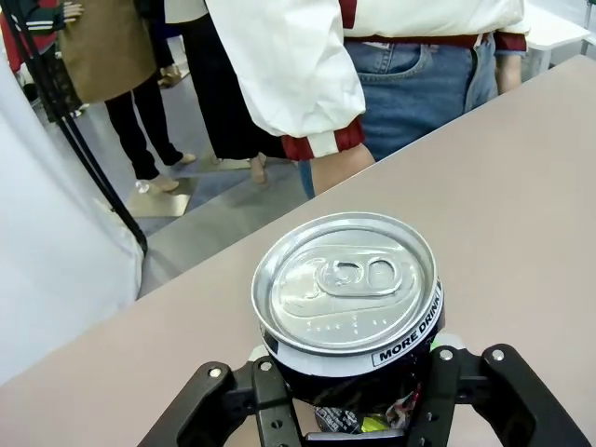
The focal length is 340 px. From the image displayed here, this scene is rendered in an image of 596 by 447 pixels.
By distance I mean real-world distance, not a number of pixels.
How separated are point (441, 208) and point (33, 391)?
15.19 inches

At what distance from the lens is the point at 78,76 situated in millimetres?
1033

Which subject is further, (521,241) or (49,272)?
(49,272)

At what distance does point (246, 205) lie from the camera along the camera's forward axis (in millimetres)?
1533

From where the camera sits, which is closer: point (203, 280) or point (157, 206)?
point (203, 280)

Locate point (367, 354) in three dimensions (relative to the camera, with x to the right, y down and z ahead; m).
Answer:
(0.020, 0.036, 0.092)

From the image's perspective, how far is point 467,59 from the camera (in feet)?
1.187

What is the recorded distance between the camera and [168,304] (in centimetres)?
24.1

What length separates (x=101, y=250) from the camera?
3.522ft

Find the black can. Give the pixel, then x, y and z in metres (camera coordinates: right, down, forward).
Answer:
[346, 308], at (0.014, 0.024, 0.099)

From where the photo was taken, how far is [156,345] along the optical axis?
0.221 m

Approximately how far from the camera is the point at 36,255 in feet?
2.508

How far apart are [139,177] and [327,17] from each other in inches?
61.74

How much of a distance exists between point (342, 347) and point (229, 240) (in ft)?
4.439

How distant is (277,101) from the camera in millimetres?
329

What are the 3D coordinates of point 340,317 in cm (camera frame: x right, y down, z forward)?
(1.2, 2.6, 9.7)

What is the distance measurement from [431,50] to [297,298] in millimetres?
382

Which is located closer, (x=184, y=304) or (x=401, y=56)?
(x=184, y=304)
